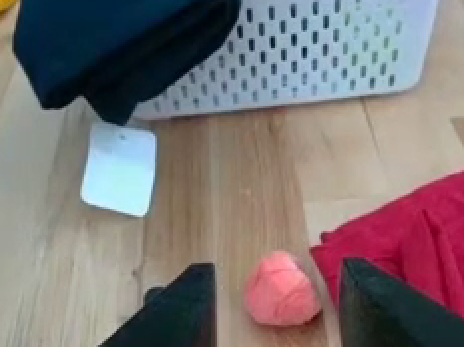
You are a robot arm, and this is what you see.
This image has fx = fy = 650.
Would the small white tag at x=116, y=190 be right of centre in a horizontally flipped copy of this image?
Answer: Yes
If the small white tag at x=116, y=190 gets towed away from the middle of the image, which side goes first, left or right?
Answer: Left
